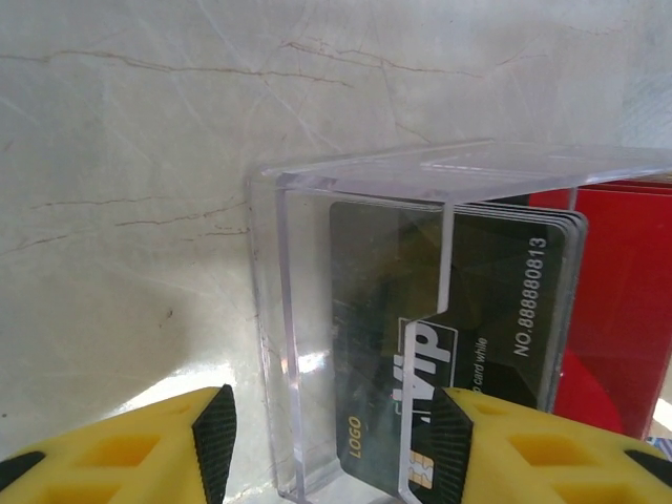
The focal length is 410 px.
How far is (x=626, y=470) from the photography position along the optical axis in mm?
57

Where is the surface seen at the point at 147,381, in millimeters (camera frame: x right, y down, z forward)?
(-43, 31, 98)

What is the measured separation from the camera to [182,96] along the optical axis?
3.37 inches

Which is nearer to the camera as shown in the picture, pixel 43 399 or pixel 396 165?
pixel 43 399

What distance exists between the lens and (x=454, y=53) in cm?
12.7

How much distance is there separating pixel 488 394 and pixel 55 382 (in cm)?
9.6

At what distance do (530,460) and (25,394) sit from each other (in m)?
0.097

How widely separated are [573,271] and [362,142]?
6.2 centimetres

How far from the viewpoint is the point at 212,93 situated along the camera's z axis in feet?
0.292

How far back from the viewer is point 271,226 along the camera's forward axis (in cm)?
10.6

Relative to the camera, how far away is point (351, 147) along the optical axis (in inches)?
4.49

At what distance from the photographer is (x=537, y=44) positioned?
5.91 inches

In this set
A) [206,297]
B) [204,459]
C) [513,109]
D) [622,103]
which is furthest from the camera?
[622,103]

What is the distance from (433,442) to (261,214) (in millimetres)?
67

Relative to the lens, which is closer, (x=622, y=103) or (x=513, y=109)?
(x=513, y=109)

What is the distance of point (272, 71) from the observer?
0.095m

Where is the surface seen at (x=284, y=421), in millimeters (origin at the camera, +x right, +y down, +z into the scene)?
(-14, 52, 126)
